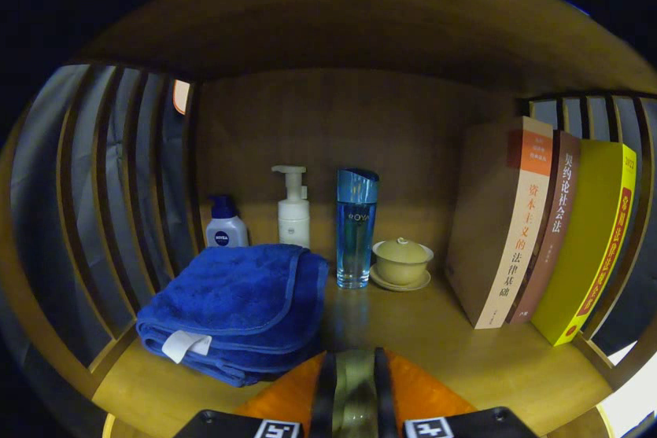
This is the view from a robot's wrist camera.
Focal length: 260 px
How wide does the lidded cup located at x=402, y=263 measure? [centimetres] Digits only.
7.1
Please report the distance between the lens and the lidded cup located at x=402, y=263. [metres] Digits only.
0.329
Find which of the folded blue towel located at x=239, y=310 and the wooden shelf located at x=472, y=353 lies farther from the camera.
wooden shelf
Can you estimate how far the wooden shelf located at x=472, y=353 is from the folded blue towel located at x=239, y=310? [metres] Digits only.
0.241
